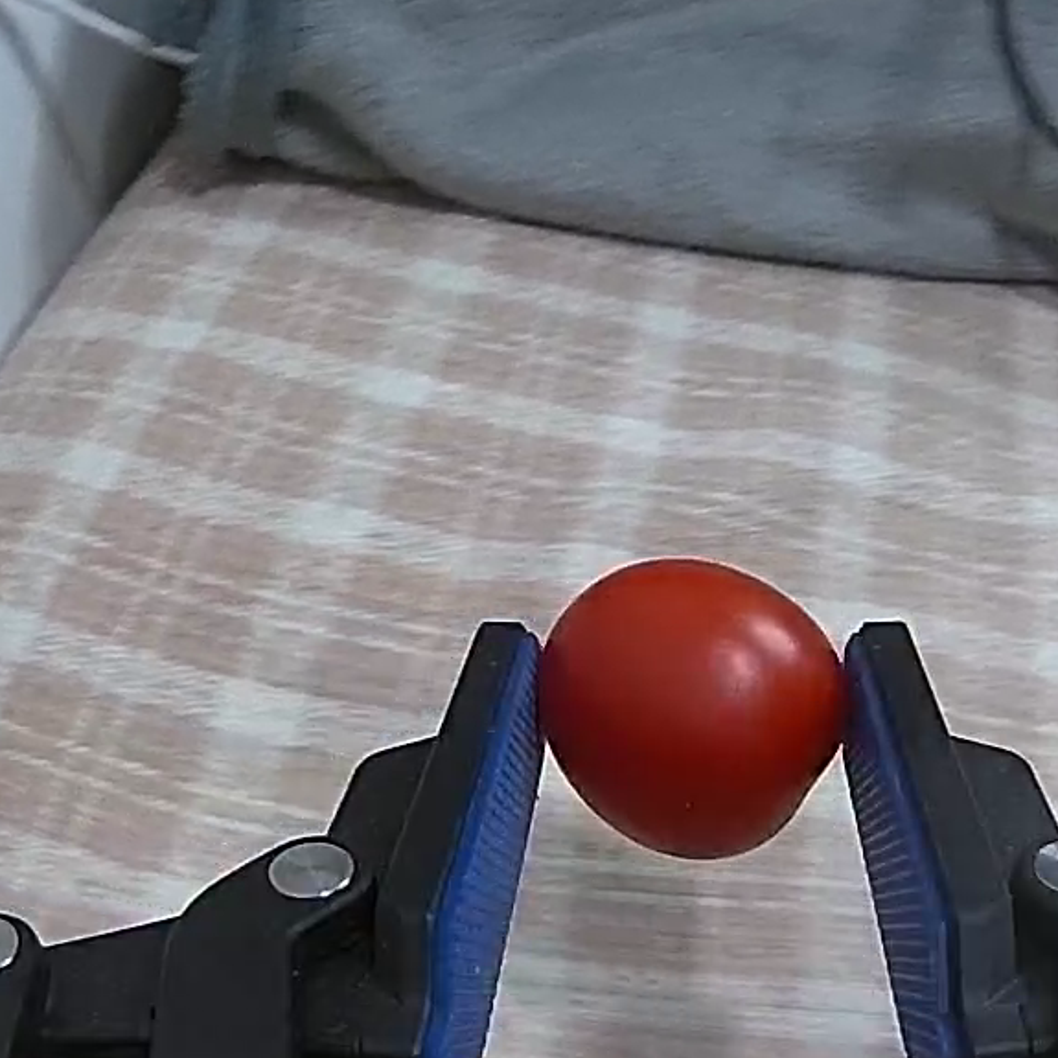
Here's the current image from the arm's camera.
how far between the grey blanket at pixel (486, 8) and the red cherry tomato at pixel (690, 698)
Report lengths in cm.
20.3 centimetres
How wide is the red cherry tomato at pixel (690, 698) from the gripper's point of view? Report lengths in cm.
3.1 centimetres
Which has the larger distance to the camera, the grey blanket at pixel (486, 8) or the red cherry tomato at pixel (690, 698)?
The grey blanket
